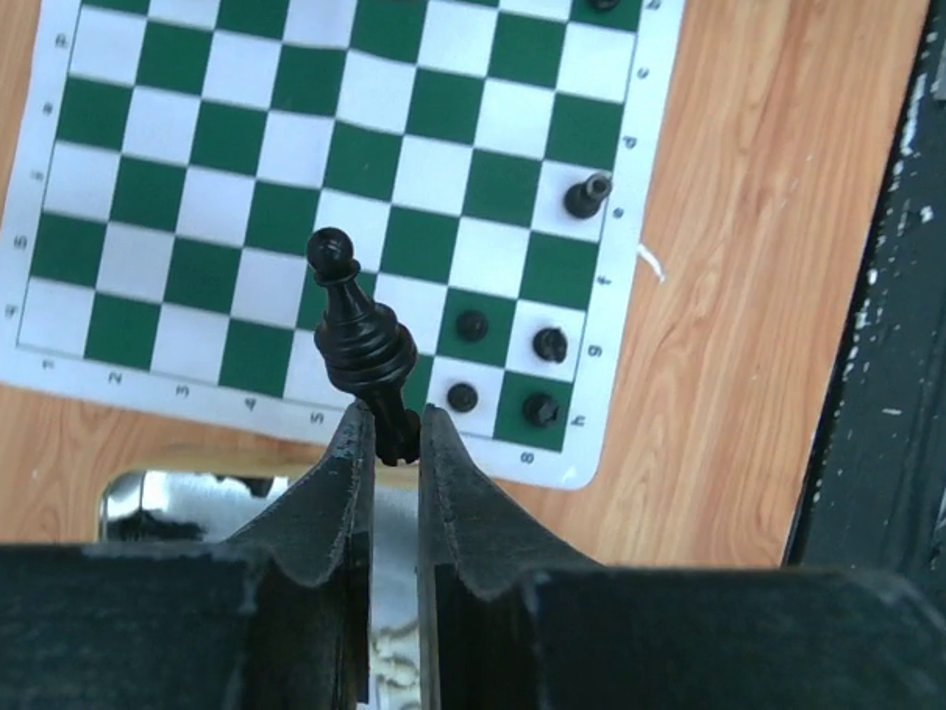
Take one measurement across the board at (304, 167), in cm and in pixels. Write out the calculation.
True size ≈ 33.4 cm
Edges: (23, 116), (640, 228)
Size in pixels = sqrt((640 - 23)^2 + (228 - 116)^2) = 627 px
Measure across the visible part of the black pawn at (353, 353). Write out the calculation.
True size ≈ 1.5 cm
Edges: (328, 369), (398, 325)
Size in pixels = sqrt((398 - 328)^2 + (369 - 325)^2) = 83 px
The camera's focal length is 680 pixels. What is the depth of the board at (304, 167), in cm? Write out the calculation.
Depth = focal length * true size / size in pixels = 680 * 33.4 / 627 = 36.2 cm
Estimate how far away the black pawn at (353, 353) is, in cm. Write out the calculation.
Depth = focal length * true size / size in pixels = 680 * 1.5 / 83 = 12.3 cm
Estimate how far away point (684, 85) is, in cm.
35.3
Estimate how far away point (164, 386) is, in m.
0.357
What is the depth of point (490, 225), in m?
0.353
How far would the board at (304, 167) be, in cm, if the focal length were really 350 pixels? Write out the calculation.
Depth = focal length * true size / size in pixels = 350 * 33.4 / 627 = 18.6 cm
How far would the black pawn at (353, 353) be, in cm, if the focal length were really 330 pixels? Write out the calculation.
Depth = focal length * true size / size in pixels = 330 * 1.5 / 83 = 6.0 cm
